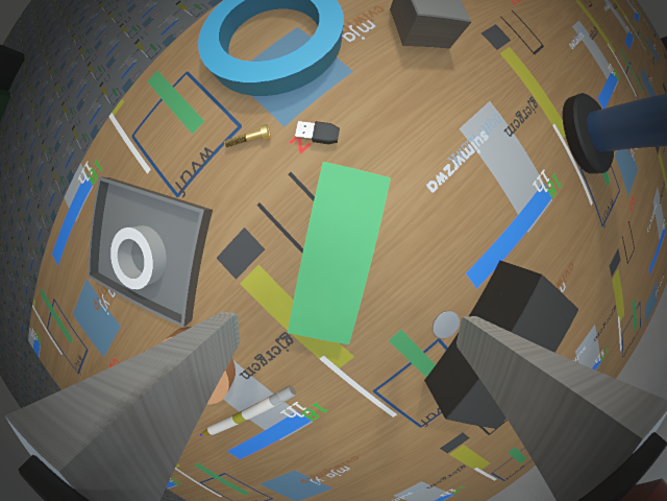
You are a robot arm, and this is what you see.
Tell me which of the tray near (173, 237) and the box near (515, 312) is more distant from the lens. the tray
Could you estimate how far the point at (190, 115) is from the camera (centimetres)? 16.5 cm
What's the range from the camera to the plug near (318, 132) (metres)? 0.162 m
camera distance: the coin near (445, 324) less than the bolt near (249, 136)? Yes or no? no
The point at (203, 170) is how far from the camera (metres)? 0.173 m
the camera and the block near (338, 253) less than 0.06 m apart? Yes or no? no
